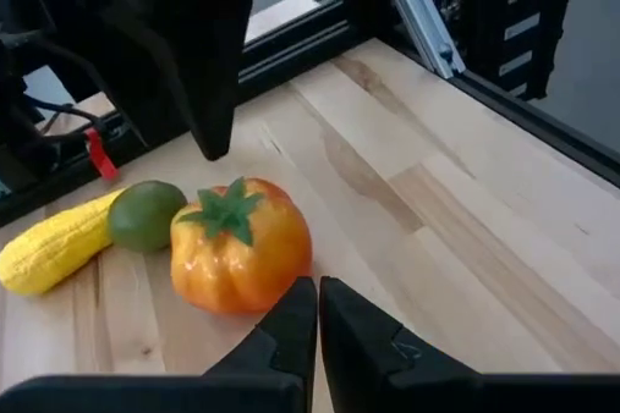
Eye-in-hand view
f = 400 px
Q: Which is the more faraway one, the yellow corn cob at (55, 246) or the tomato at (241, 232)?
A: The yellow corn cob is further away.
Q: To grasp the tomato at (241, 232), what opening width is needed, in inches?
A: Around 3.0in across.
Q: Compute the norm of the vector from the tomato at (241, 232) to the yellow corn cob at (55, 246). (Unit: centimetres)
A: Around 16.6cm, point to point.
